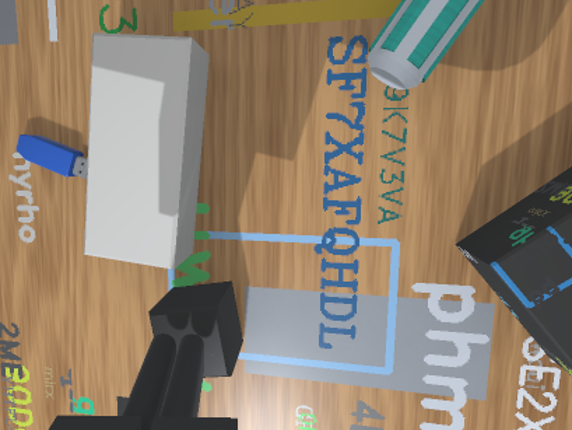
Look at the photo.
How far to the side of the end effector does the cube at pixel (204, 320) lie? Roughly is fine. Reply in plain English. For the fingers to line up with the cube at pixel (204, 320), the hand should shift 8 millimetres right.
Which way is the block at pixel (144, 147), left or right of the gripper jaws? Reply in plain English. Relative to the end effector, the block at pixel (144, 147) falls on the left.
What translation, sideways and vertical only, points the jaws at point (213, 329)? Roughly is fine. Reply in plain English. Relative to where the gripper currently aims, point (213, 329) lies 11 millimetres right and 4 millimetres up.
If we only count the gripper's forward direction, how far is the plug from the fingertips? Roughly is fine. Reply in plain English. To be level with the plug, the gripper must still advance 46 millimetres.
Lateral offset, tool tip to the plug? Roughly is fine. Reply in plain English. The horizontal offset in the image from the tool tip to the plug is 59 millimetres left.
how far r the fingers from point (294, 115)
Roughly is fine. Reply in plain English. Measured at the fingertips, my distance to point (294, 115) is 96 millimetres.
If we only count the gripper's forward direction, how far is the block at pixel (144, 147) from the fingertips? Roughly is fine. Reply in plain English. Only counting the approach direction, the block at pixel (144, 147) is forward of the fingertip plane by 21 millimetres.
